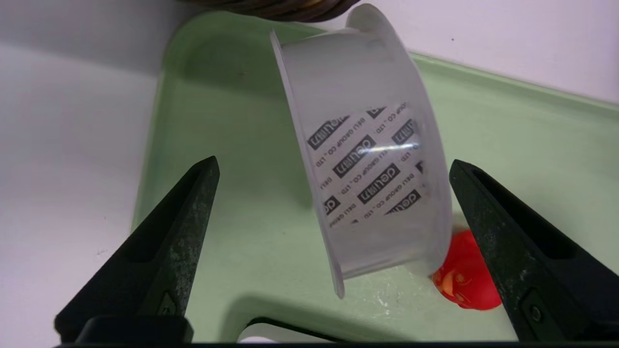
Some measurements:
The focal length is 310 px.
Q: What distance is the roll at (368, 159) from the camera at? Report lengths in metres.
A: 0.088 m.
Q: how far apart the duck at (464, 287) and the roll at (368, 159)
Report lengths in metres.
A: 0.110 m.
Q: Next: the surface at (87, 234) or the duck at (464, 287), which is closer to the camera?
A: The duck at (464, 287).
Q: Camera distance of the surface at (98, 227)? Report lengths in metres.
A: 0.181 m.
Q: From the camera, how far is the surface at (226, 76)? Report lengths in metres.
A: 0.176 m.
